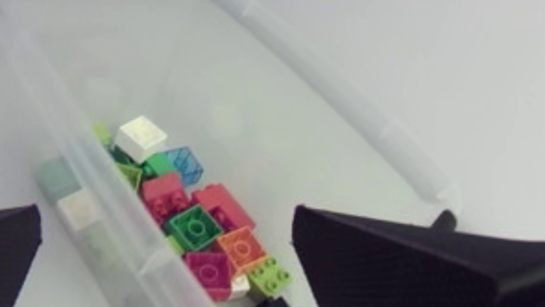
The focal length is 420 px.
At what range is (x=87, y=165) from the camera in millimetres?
158

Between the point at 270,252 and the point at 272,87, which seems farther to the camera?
the point at 270,252

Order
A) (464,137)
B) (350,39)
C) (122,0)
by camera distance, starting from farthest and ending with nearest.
1. (350,39)
2. (464,137)
3. (122,0)

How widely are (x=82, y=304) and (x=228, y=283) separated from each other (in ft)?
0.36

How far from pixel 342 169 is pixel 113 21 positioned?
0.20 meters

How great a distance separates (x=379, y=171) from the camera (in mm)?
272

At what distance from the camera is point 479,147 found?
0.48 meters

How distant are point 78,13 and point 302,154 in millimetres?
195

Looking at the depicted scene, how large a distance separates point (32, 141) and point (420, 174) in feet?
1.10

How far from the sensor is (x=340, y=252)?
3.42 inches

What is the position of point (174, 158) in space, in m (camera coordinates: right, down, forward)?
(-0.089, 0.005, 0.378)

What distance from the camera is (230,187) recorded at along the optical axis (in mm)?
367

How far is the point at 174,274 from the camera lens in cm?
13.7

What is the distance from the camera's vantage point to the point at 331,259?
9.0cm

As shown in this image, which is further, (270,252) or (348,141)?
(270,252)

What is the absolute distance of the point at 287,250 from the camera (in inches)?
13.46

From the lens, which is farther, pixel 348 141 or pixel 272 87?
pixel 272 87

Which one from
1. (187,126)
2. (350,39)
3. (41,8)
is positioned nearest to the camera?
(41,8)

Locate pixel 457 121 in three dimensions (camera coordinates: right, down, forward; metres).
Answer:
(0.235, -0.034, 0.492)

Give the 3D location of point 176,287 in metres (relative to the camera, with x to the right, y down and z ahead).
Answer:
(-0.031, 0.046, 0.136)

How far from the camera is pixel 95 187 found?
0.513 feet

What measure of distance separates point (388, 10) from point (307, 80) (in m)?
0.28

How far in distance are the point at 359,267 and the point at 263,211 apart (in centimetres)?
27.0
